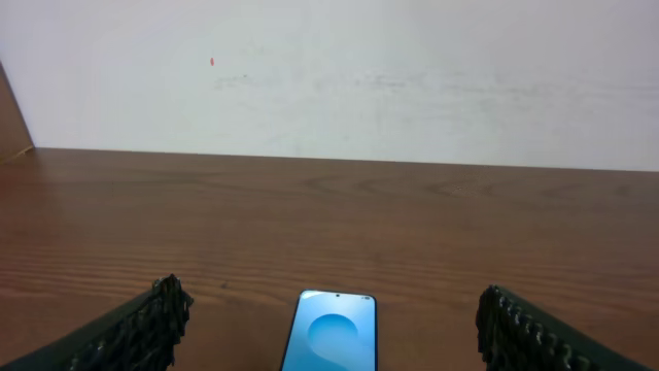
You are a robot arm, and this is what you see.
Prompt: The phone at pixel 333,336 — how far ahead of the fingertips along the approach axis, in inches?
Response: 5.0 inches.

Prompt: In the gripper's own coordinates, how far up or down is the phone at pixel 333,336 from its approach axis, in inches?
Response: 6.5 inches down.

